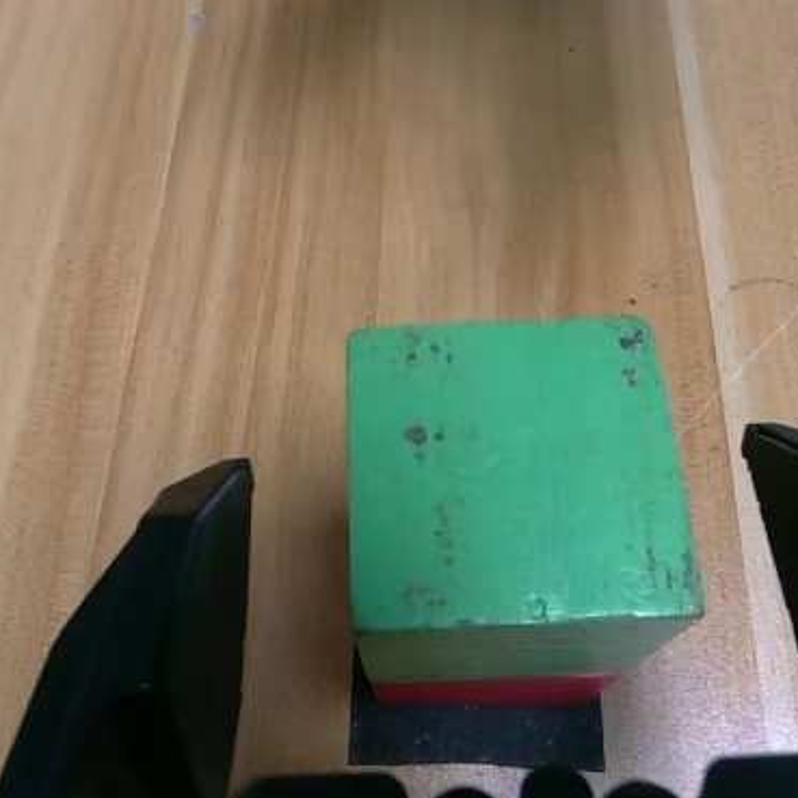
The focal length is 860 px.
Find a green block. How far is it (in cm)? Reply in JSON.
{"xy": [517, 509], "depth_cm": 10.4}
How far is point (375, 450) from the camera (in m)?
0.107
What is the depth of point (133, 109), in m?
0.234
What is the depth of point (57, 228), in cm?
21.8
